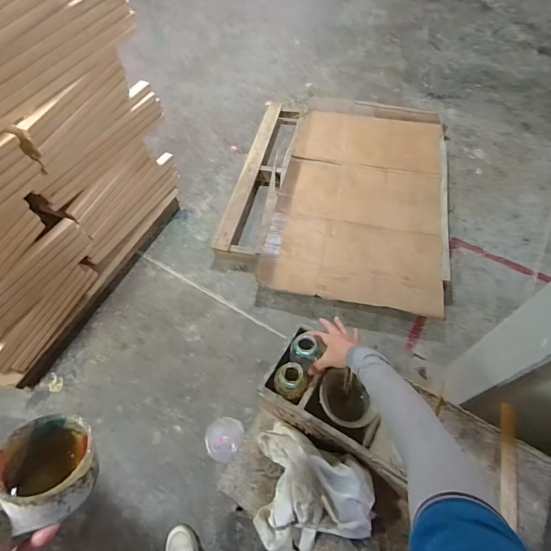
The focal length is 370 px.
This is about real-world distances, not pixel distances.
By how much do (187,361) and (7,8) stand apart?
1.182m

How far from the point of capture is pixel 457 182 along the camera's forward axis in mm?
1807

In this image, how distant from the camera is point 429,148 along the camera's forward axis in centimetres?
181.3

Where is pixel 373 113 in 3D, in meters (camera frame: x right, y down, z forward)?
(0.494, -0.821, 1.805)

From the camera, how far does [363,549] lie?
27.54 inches

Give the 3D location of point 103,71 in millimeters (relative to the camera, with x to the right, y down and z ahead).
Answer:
(-562, -666, 1176)

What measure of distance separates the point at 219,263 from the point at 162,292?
0.893ft

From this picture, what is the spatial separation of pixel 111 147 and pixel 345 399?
1.199 meters

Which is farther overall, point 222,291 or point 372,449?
point 222,291

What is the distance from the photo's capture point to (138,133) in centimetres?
141.4

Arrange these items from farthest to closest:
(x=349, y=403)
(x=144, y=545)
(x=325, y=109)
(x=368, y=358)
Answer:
(x=325, y=109) > (x=144, y=545) > (x=349, y=403) > (x=368, y=358)

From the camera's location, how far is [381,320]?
1465 millimetres

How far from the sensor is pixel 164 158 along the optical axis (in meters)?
1.622

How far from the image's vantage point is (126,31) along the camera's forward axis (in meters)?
1.150

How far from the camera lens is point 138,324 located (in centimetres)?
153.8

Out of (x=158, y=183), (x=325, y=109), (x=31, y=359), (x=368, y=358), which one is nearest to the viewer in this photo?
(x=368, y=358)

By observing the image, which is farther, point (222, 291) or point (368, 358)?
point (222, 291)

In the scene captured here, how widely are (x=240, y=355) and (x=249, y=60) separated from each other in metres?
1.868

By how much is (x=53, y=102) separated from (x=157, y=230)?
0.738 meters

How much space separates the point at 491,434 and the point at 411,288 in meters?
0.899

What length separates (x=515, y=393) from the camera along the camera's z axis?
1132 mm

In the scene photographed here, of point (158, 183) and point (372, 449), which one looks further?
point (158, 183)

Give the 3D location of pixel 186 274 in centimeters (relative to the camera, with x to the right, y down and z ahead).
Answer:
(-39.6, -0.9, 165.2)
